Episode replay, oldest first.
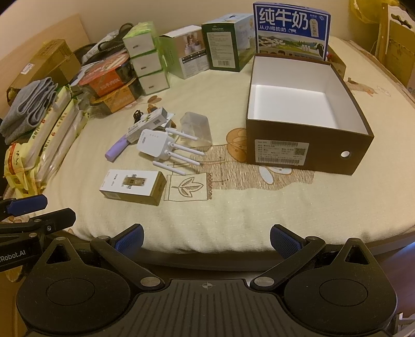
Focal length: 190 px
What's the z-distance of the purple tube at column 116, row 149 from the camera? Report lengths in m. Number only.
0.482

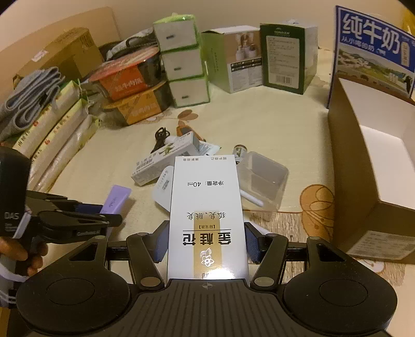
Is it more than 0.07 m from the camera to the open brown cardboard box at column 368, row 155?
Yes.

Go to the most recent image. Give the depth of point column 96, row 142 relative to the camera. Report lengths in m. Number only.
0.484

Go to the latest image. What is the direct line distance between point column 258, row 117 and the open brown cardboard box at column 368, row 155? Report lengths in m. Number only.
0.300

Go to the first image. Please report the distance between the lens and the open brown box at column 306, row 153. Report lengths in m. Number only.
0.329

